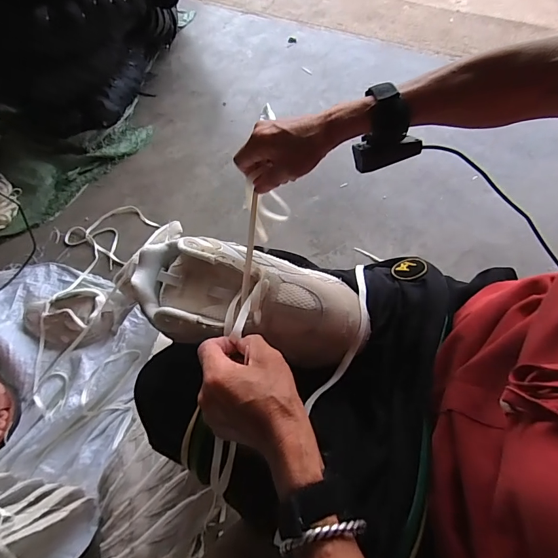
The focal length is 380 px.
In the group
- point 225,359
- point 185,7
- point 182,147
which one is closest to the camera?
point 225,359

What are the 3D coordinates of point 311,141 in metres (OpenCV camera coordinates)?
(0.034, -0.146, 0.376)

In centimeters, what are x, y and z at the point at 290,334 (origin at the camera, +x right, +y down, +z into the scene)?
(1.4, 5.6, 42.2)

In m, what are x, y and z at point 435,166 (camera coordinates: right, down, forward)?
(0.507, -0.368, 1.154)

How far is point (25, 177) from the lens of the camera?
4.535 ft

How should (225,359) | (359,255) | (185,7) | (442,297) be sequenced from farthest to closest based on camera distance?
(185,7), (359,255), (442,297), (225,359)

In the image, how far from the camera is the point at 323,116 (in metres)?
0.375

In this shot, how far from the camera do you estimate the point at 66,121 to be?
135.2 centimetres

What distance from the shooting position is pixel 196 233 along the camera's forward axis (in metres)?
1.188

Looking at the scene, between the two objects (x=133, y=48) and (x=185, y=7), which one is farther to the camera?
(x=185, y=7)

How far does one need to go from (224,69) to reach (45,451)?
1.502m

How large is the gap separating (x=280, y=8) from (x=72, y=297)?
172.8 cm

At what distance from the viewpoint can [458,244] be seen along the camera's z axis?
1.049 metres

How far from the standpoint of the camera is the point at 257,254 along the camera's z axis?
48.5 cm

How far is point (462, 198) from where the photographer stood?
1099 millimetres

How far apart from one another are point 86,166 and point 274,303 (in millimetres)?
1293

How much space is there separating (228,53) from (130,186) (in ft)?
2.759

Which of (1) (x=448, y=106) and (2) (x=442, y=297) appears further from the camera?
(2) (x=442, y=297)

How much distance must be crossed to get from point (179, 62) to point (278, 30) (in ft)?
1.648

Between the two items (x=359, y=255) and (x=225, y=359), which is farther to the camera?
(x=359, y=255)

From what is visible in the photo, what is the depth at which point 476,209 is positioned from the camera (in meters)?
1.073

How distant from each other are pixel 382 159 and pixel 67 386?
98.6 cm

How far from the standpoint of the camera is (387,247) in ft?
3.576
